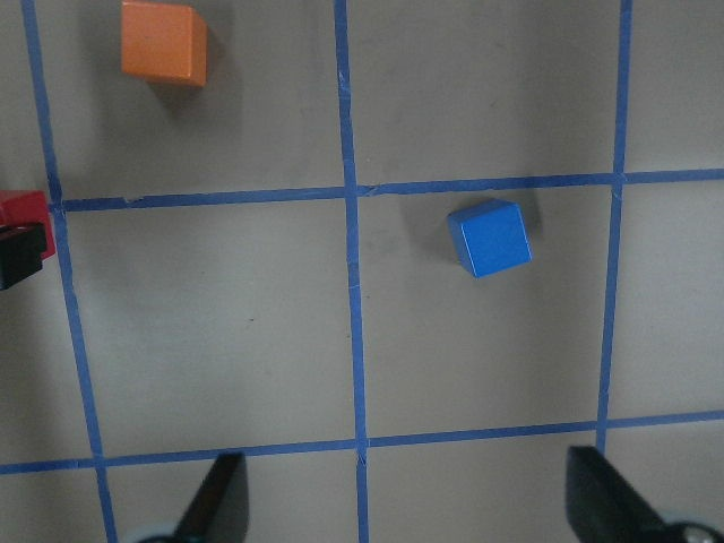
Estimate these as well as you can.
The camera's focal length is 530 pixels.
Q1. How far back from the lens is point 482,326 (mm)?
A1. 490 mm

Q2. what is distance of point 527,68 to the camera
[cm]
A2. 44.1 cm

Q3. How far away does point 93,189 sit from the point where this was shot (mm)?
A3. 439 mm

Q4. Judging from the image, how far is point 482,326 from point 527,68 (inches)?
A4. 9.0 in

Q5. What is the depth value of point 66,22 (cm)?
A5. 41.0 cm

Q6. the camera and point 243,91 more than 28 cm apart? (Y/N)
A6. Y

